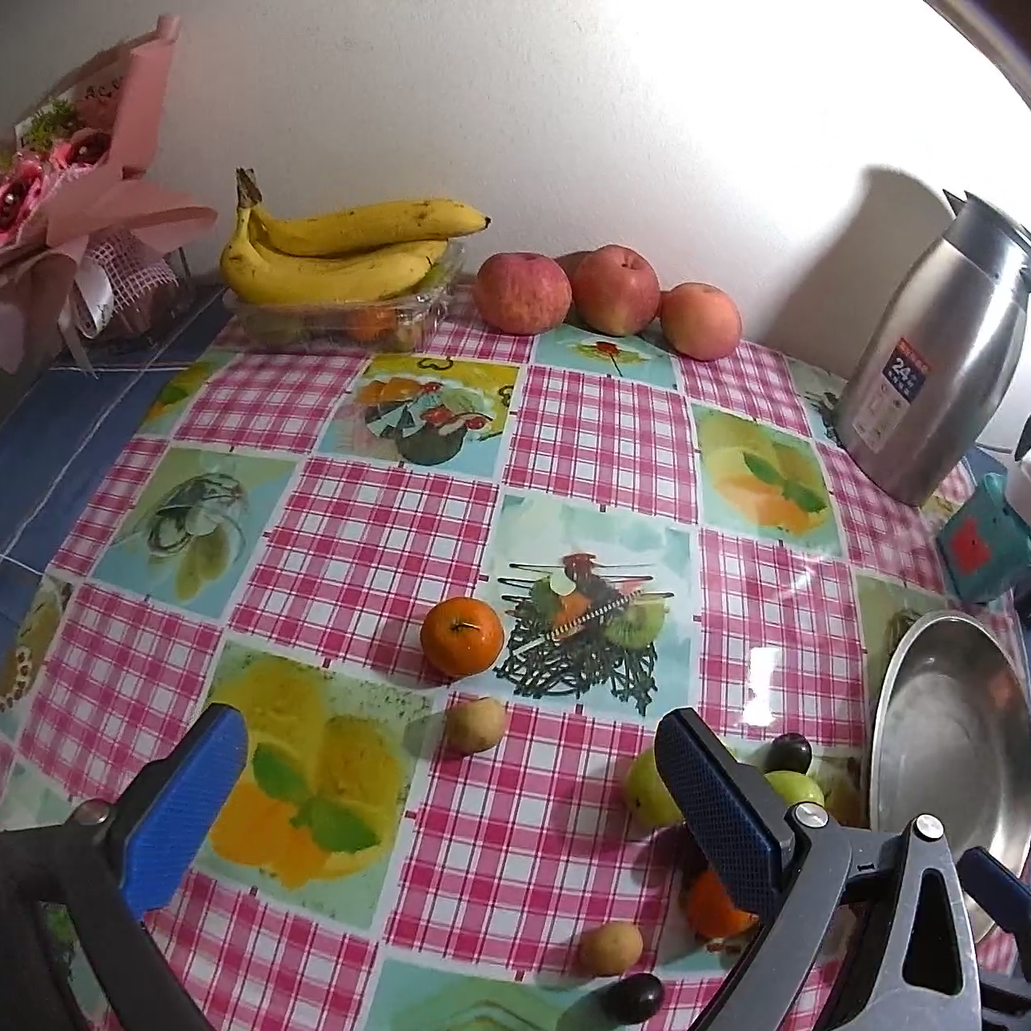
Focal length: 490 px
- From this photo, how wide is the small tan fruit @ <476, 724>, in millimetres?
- 26 millimetres.
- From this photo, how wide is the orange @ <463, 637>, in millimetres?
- 36 millimetres.
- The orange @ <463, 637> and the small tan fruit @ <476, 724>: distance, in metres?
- 0.04 metres.
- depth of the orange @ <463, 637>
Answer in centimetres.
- 21 centimetres.
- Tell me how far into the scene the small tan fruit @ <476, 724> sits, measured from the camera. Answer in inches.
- 8 inches.
